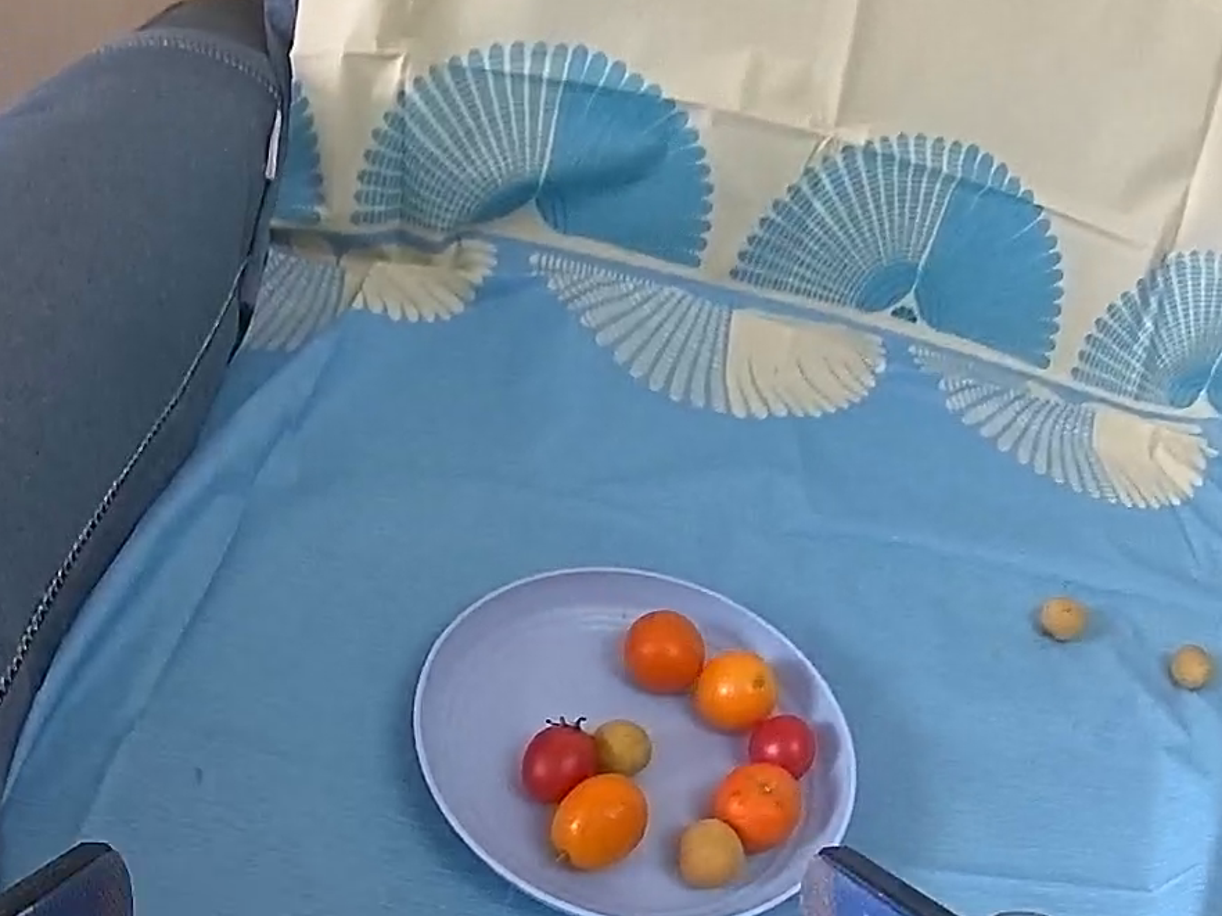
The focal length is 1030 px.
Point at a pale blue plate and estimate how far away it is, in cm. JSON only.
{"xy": [528, 658], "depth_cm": 47.6}
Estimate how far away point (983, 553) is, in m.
0.574
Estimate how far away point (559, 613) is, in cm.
49.2
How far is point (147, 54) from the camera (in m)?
0.637
